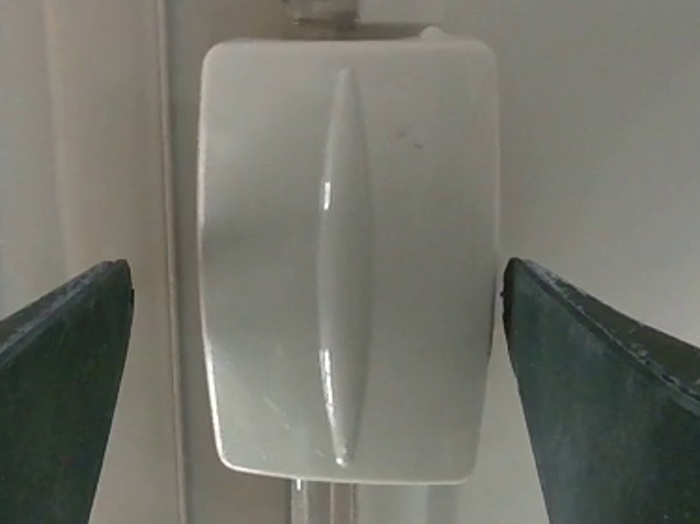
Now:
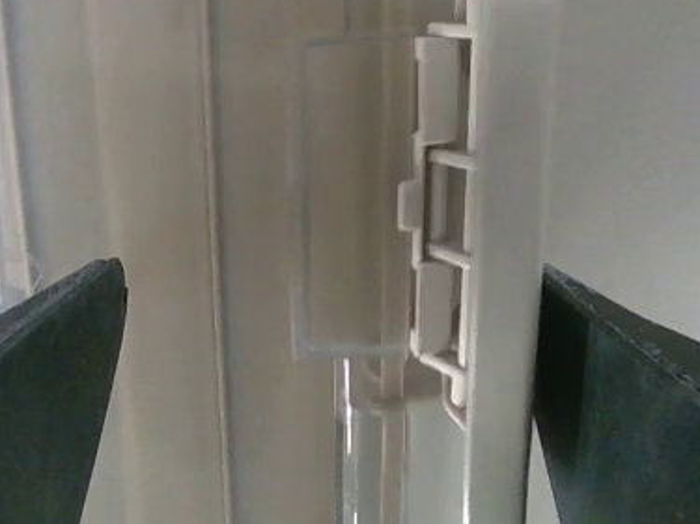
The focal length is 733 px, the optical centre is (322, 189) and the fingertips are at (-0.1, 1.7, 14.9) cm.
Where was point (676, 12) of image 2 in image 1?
[633, 67]
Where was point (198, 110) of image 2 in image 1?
[162, 154]
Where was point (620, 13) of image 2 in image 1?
[577, 68]
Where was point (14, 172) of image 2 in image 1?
out of view
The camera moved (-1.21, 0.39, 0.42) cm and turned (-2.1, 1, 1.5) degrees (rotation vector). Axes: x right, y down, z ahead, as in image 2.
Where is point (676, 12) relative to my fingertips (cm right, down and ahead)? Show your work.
Match in image 1: (633, 67)
Lens distortion: small
With the camera's turn undone = (633, 67) rotated by (2.1, -1, -1.5) degrees = (616, 32)
Disparity in x = 616 - 676 = -60 px
Pixels from centre = 616 - 322 = 294 px
Depth = (focal length * move right - pixels from centre * move ahead) / disparity = (733 * (-1.21) - 294 * 0.42) / (-60) = (-886.93 - 123.48) / (-60) = -1010.41 / (-60) = 16.8 cm
Right of the camera = (x - centre x) * depth / focal length = (676 - 322) * 16.8 / 733 = 8.1 cm
Down from the camera = (y - centre y) * depth / focal length = (12 - 189) * 16.8 / 733 = -4.1 cm
Offset = (right, down, depth) - fingertips = (8.1, -4.1, 16.8) - (-0.1, 1.7, 14.9) = (8.2, -5.8, 1.9) cm
Would the fingertips close on that exact spot? no
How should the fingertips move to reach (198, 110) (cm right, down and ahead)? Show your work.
Match in image 1: (162, 154)
Lens distortion: small
With the camera's turn undone = (162, 154) rotated by (2.1, -1, -1.5) degrees = (147, 131)
Disparity in x = 147 - 198 = -51 px
Pixels from centre = 147 - 322 = -175 px
Depth = (focal length * move right - pixels from centre * move ahead) / disparity = (733 * (-1.21) - (-175) * 0.42) / (-51) = (-886.93 - (-73.5)) / (-51) = -813.43 / (-51) = 15.9 cm
Right of the camera = (x - centre x) * depth / focal length = (198 - 322) * 15.9 / 733 = -2.7 cm
Down from the camera = (y - centre y) * depth / focal length = (110 - 189) * 15.9 / 733 = -1.7 cm
Offset = (right, down, depth) - fingertips = (-2.7, -1.7, 15.9) - (-0.1, 1.7, 14.9) = (-2.6, -3.4, 1.0) cm
Would the fingertips close on that exact spot? no
